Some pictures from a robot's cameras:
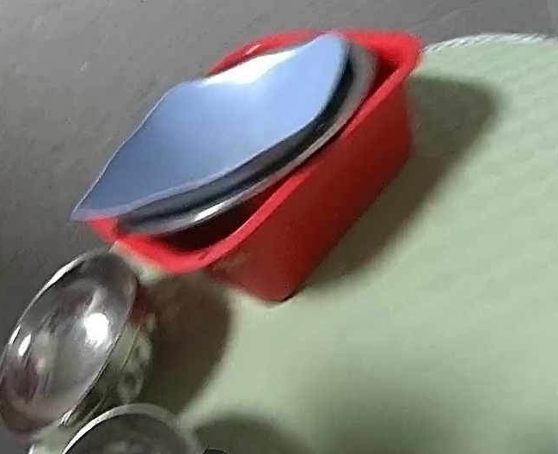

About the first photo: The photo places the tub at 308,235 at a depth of 295 mm.
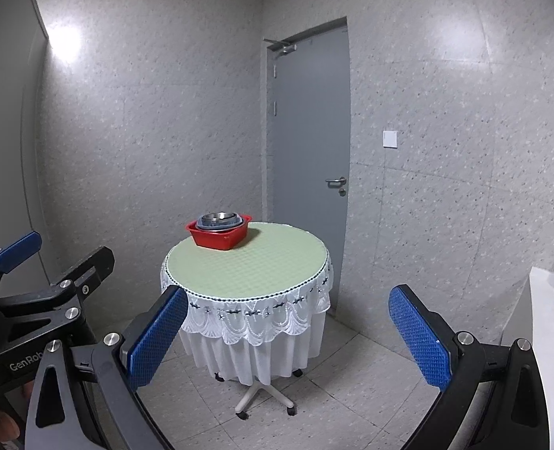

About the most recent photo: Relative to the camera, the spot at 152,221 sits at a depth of 1511 mm.
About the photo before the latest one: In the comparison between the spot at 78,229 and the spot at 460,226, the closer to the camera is the spot at 460,226.
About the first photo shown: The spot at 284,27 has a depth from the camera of 1130 mm.
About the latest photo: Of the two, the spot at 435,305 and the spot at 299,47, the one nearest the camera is the spot at 435,305.
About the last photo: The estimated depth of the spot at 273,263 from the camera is 706 mm.
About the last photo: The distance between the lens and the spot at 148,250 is 1541 mm.
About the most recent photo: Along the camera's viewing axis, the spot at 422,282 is 996 mm out.
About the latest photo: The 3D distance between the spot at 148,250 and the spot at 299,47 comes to 1761 mm.
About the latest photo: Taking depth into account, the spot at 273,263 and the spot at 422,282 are 780 mm apart.
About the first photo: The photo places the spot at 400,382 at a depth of 249 mm.
